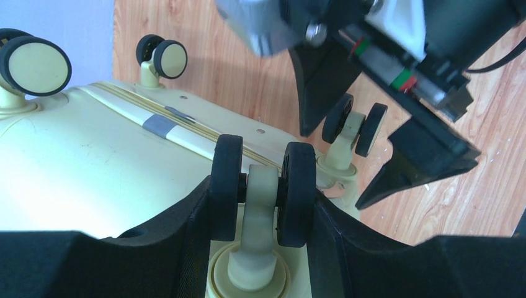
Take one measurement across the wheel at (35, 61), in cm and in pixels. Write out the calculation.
Real size ≈ 5.3 cm
Endpoints: (35, 37), (35, 95)
Size in pixels = 95 − 37 = 58 px
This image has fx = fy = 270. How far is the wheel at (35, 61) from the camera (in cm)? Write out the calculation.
Depth = focal length × real size ÷ size in pixels = 270 × 5.3 ÷ 58 = 24.7 cm
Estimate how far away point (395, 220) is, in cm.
36.7
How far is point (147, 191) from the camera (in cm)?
18.8
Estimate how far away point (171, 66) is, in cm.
36.4
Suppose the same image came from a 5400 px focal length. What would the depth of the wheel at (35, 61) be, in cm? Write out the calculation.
Depth = focal length × real size ÷ size in pixels = 5400 × 5.3 ÷ 58 = 493.4 cm
